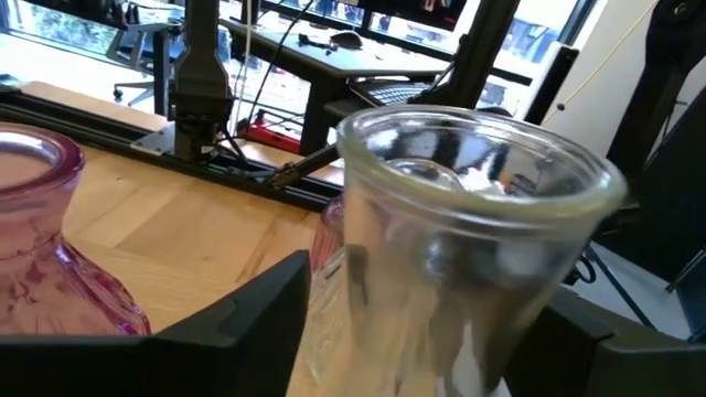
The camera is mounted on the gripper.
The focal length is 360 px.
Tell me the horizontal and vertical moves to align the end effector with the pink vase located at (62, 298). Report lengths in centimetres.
Jog 8.8cm to the left and 0.1cm down.

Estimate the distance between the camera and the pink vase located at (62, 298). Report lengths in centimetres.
I'd say 9.4cm.

